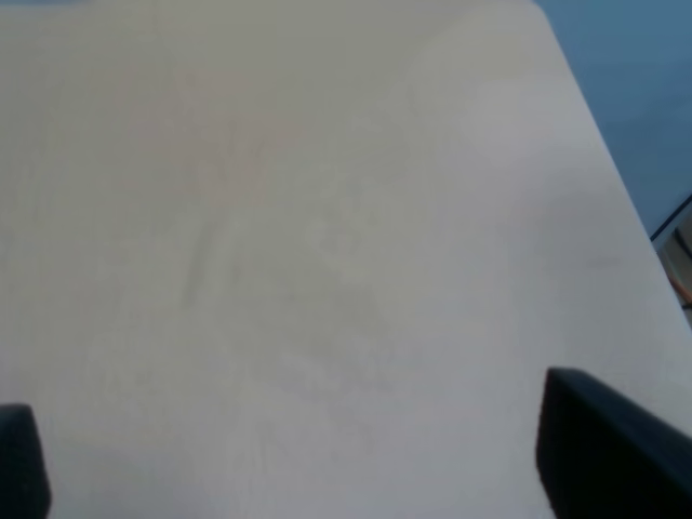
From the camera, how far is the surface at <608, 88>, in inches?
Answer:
Looks like 35.1in.
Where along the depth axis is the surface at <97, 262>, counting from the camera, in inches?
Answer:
It's 16.5in away.
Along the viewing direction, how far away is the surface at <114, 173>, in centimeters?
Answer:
About 46.1cm.
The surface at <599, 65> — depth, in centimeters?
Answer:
I'd say 85.3cm.
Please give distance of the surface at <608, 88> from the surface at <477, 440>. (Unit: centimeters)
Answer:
Around 67.3cm, point to point.
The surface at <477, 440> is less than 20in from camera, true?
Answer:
Yes
